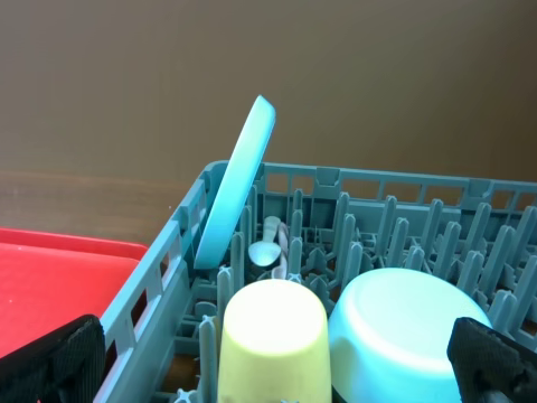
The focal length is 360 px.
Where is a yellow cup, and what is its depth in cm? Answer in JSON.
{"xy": [271, 335], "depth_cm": 19.1}
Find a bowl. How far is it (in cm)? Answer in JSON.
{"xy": [404, 329], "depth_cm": 22.6}
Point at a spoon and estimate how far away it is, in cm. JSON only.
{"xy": [263, 249], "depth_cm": 36.9}
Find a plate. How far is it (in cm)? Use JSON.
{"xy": [234, 184], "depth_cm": 29.3}
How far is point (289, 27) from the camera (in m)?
0.53
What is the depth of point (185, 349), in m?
0.31
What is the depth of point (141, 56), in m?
0.57
